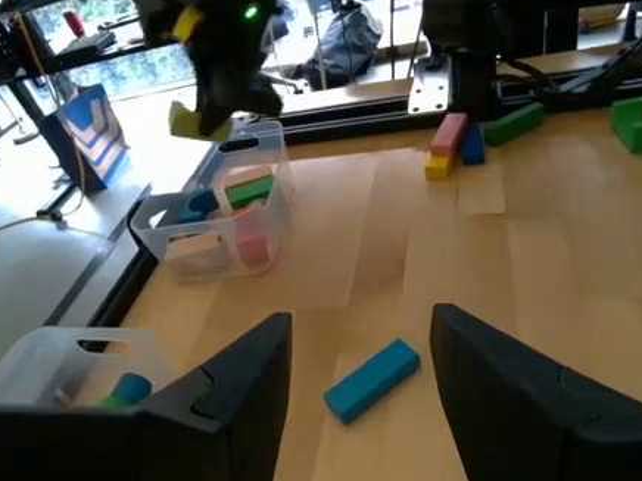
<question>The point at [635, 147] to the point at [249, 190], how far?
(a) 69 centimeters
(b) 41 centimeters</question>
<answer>b</answer>
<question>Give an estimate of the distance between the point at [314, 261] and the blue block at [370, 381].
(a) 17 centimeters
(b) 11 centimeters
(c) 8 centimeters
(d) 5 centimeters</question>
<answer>a</answer>
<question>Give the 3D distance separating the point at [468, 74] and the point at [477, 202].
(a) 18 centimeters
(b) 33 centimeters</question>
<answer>a</answer>
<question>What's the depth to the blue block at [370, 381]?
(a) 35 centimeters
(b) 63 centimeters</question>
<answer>a</answer>
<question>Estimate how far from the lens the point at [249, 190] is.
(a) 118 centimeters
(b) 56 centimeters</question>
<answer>b</answer>
